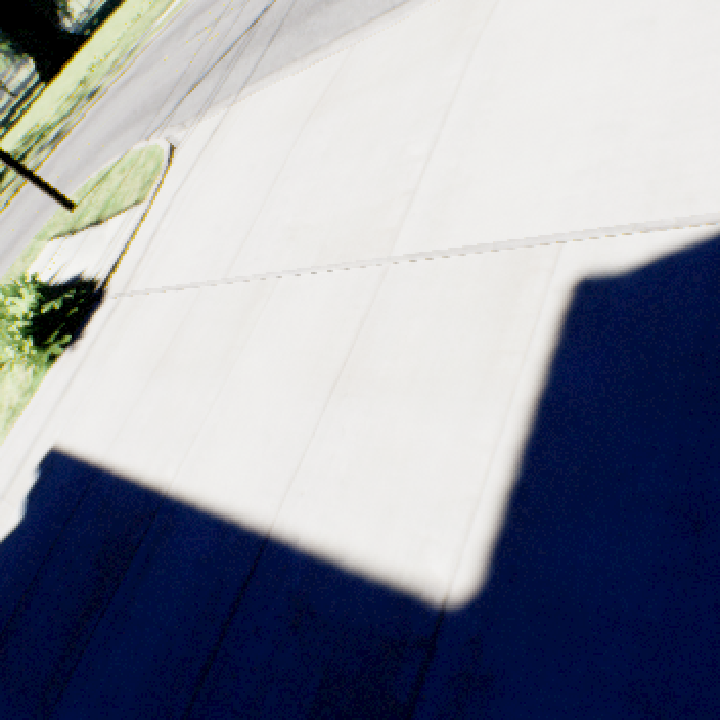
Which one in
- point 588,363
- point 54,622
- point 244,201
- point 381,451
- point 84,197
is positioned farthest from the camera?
point 84,197

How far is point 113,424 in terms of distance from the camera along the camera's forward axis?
585cm

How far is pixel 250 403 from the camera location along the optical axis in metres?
4.56

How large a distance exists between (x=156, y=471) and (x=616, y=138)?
3805 mm

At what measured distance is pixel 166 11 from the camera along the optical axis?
20886 millimetres

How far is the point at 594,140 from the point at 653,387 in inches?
64.4

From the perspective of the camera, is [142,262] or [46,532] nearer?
[46,532]

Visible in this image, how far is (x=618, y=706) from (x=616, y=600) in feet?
1.04

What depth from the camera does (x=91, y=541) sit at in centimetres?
500

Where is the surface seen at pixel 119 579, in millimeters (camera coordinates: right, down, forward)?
(-1620, 1444, 4472)

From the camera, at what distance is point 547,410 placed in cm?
299

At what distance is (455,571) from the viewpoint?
288 centimetres

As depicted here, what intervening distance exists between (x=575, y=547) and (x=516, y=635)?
15.3 inches

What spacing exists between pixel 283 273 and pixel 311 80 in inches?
128

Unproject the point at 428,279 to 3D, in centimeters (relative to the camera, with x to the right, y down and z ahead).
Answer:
(41, -51, 400)

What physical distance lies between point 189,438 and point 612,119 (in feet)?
11.5

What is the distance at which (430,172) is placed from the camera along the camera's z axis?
15.0 ft

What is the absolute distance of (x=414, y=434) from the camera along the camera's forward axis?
3.42 m

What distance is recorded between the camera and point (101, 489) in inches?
210

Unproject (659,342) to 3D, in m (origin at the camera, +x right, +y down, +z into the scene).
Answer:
(1.22, -0.09, 2.80)

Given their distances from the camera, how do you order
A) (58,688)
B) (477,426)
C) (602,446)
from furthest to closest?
(58,688) > (477,426) > (602,446)

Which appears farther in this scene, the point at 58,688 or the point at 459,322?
the point at 58,688

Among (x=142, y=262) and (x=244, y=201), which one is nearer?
(x=244, y=201)
